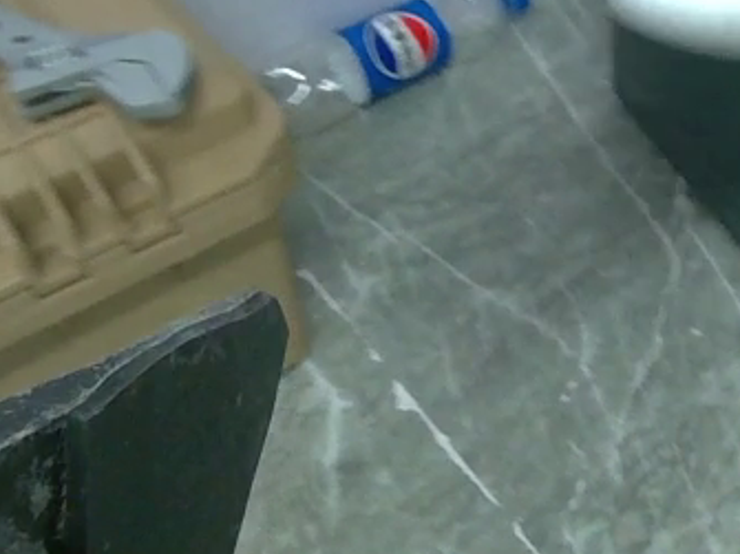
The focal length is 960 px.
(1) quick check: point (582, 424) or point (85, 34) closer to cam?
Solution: Point (85, 34).
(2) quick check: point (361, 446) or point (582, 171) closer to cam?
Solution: Point (361, 446).
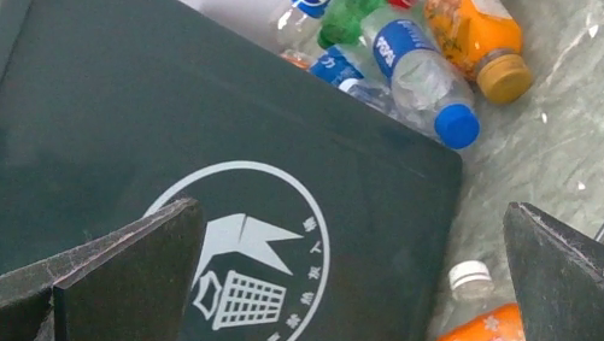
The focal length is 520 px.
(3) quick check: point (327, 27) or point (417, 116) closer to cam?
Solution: Point (417, 116).
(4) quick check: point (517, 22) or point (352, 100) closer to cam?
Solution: Point (352, 100).
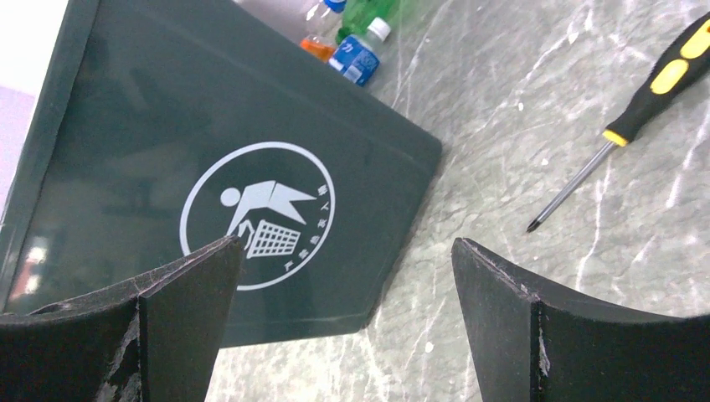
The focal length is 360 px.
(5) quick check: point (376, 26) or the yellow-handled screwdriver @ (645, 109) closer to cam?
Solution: The yellow-handled screwdriver @ (645, 109).
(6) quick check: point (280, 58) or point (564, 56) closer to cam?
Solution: Point (280, 58).
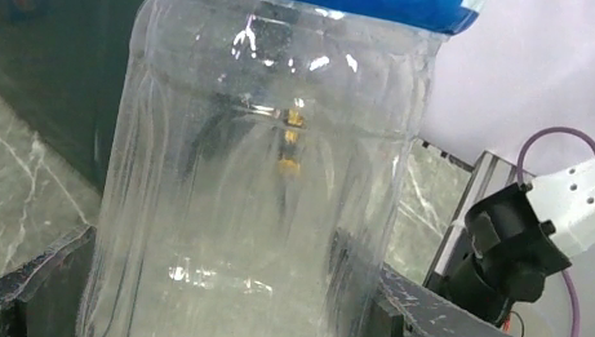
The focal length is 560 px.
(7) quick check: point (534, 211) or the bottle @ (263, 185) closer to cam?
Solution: The bottle @ (263, 185).
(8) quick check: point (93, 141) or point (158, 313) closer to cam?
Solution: Point (158, 313).
